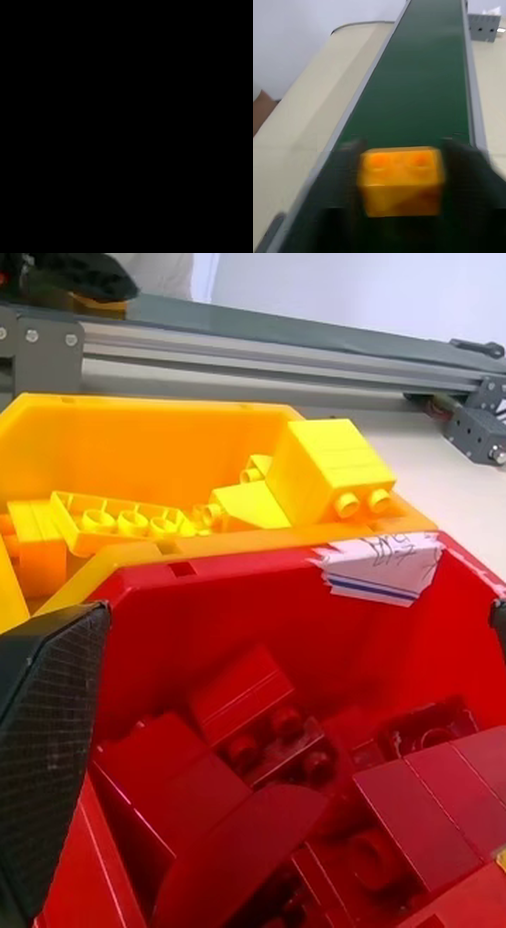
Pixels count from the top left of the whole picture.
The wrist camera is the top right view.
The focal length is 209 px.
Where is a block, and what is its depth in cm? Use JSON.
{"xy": [399, 181], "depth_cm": 8.5}
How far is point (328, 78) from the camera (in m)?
0.332
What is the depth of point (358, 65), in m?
0.353
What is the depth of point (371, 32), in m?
0.452
